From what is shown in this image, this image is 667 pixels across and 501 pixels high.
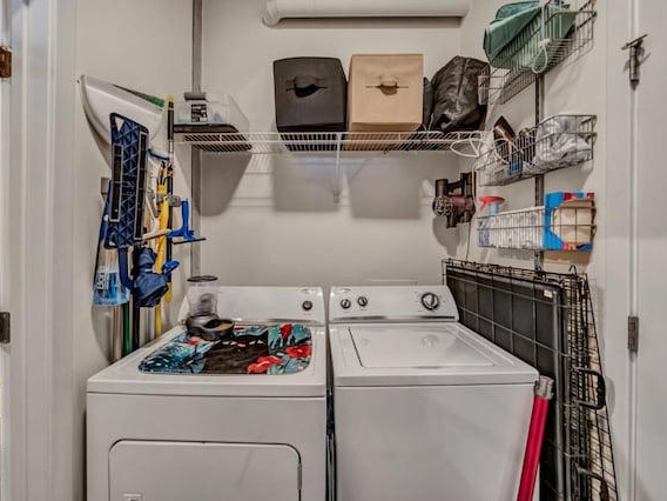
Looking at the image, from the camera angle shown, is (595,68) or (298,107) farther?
(298,107)

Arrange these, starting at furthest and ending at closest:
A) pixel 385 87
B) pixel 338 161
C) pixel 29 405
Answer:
1. pixel 338 161
2. pixel 385 87
3. pixel 29 405

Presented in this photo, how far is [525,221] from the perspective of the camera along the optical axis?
4.37ft

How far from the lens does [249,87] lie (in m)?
2.18

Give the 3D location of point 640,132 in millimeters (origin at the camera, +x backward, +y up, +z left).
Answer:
(-1008, 338, -877)

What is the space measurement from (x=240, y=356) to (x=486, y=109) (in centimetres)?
175

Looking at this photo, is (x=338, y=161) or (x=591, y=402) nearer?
(x=591, y=402)

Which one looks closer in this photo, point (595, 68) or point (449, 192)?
point (595, 68)

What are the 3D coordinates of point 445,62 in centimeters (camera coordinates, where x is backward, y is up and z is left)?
(-220, 119, -71)

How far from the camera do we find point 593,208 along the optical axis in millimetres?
1144

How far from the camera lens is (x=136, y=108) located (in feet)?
4.45

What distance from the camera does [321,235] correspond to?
2.20 m

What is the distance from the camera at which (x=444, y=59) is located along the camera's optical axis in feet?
7.22

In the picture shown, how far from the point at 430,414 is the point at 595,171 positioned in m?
0.96

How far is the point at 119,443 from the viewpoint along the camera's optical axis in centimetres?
110

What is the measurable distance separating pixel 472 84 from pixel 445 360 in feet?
4.65

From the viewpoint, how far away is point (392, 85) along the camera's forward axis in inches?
66.0

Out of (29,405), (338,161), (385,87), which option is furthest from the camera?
(338,161)

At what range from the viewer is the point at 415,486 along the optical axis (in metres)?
1.14

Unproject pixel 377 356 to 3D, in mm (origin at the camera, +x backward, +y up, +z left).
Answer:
(-1331, -410, -168)

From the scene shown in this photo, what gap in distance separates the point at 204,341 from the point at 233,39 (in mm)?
1870

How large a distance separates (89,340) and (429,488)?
128 cm

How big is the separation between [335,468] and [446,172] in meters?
1.78
